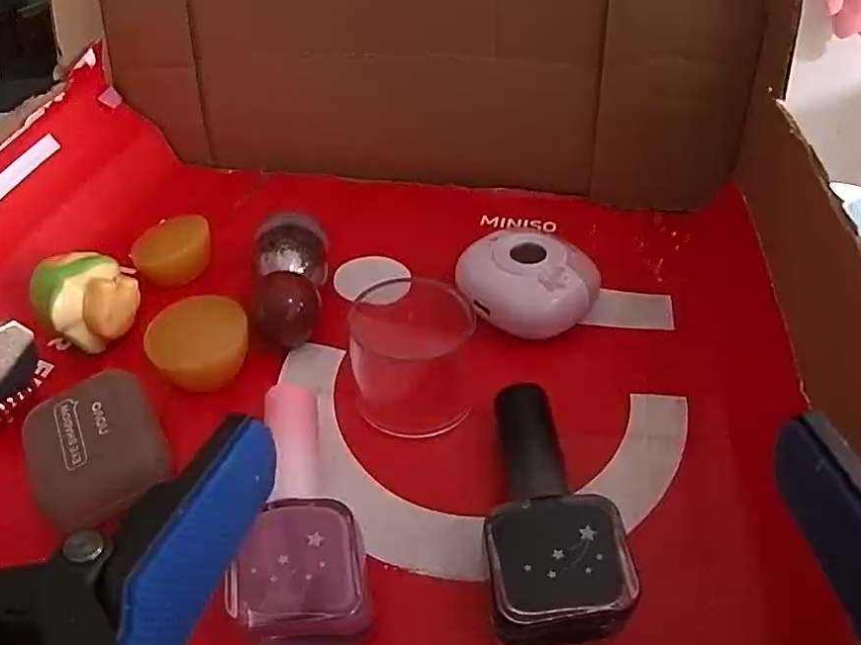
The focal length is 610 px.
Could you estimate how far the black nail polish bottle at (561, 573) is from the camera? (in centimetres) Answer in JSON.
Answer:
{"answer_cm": 12.3}
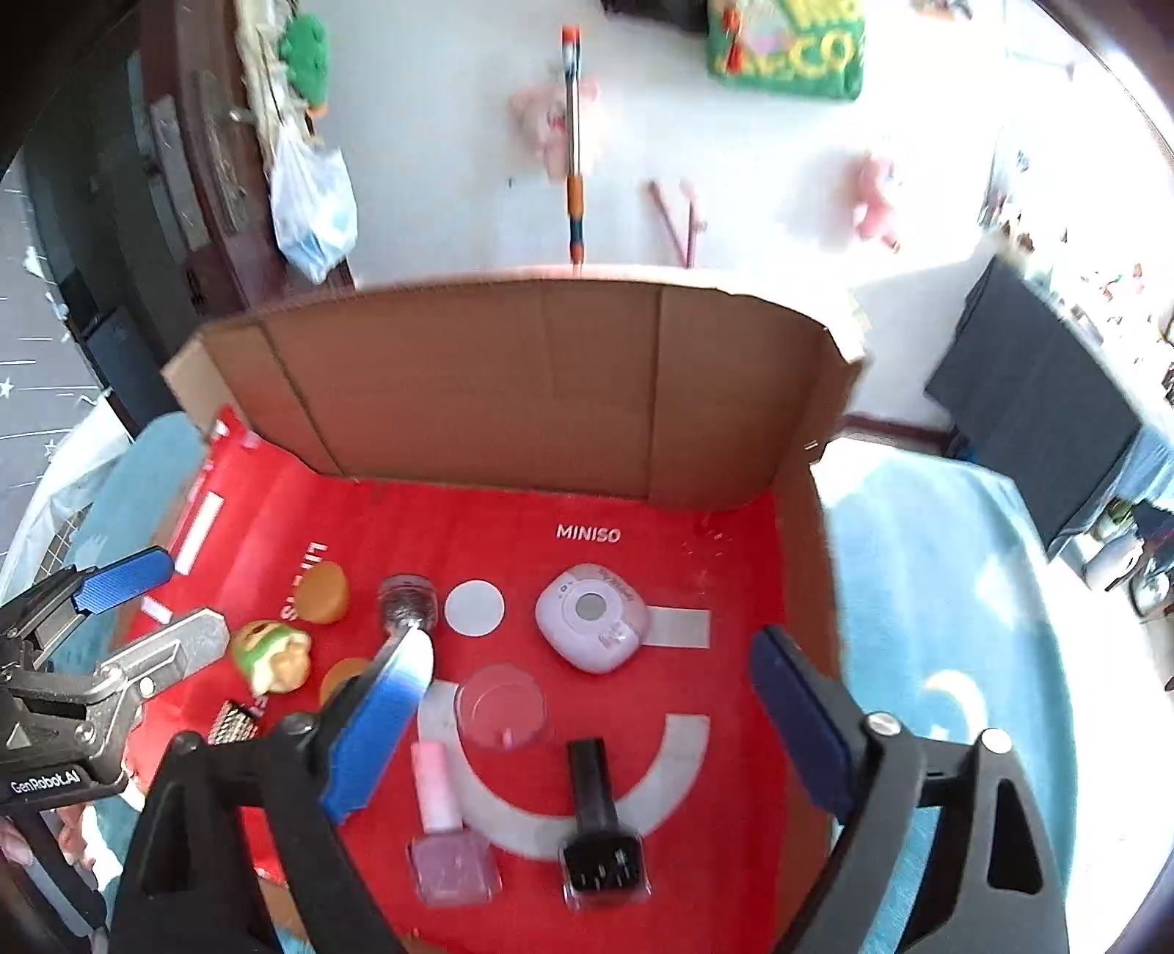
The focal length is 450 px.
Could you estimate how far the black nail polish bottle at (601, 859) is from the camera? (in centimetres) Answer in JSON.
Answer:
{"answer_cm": 13.3}
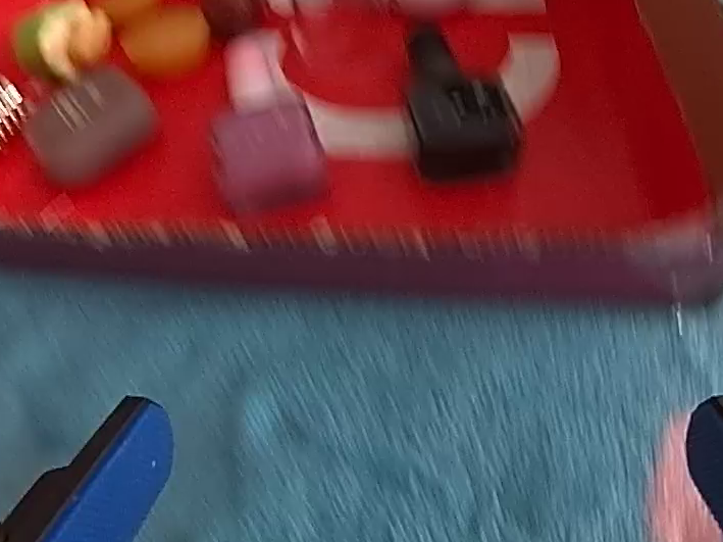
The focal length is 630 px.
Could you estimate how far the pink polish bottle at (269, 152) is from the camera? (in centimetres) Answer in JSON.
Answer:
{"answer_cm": 18.4}
